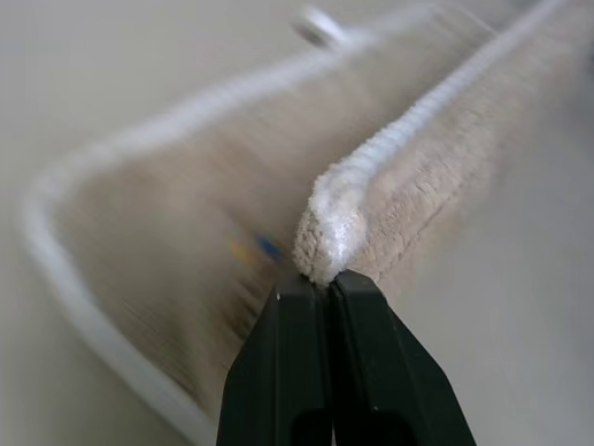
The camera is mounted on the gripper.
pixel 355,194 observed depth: 11 cm
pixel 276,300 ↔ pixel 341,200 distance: 4 cm
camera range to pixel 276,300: 8 cm
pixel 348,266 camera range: 9 cm
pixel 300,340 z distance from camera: 7 cm
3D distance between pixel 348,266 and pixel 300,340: 3 cm
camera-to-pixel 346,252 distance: 9 cm
